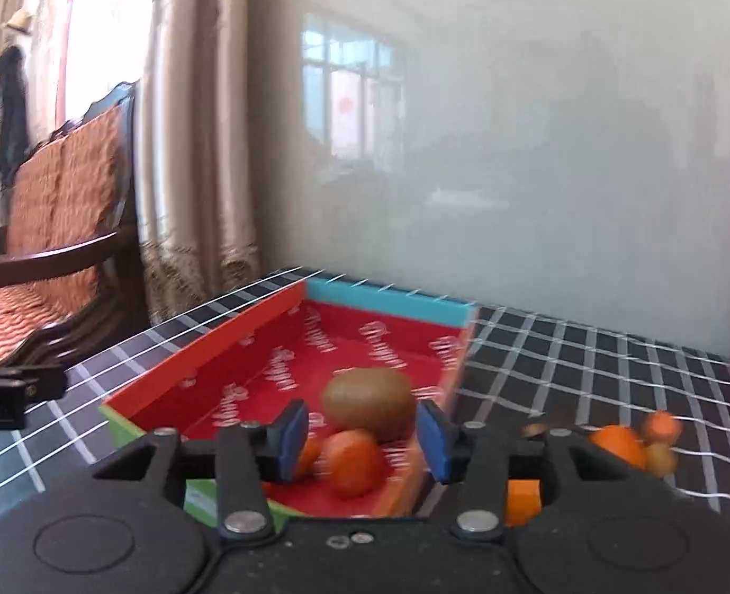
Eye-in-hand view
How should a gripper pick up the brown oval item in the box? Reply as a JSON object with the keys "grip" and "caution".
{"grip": "close the fingers gently on opposite sides of its middle", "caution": "avoid squeezing hard or knocking the orange items beside it"}
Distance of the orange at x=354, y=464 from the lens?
20.2 cm
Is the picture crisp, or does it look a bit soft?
A bit soft and blurry
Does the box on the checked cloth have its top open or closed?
Open at the top
